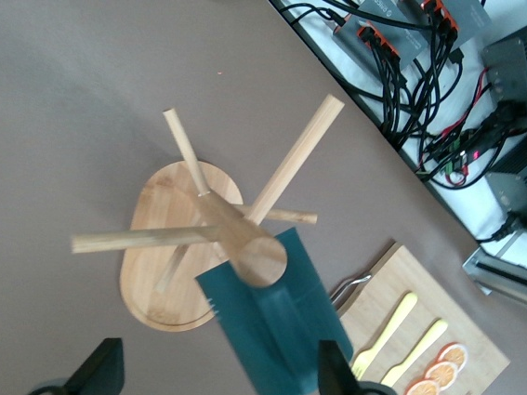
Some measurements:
Question: how far till the fingertips are even with the handle at [408, 302]
I need it in centimeters.
Answer: about 35.4 cm

Question: How far is the handle at [408, 302] laterally from where the fingertips are? I need it in centimeters.
Answer: 25.1 cm right

Question: Estimate how much forward motion is left before the fingertips draw even with the cutting board at [398, 274]. I need it in centimeters.
Answer: about 35.0 cm

Question: How far is the cutting board at [398, 274] laterally from where the fingertips are? I need it in centimeters.
Answer: 23.3 cm right

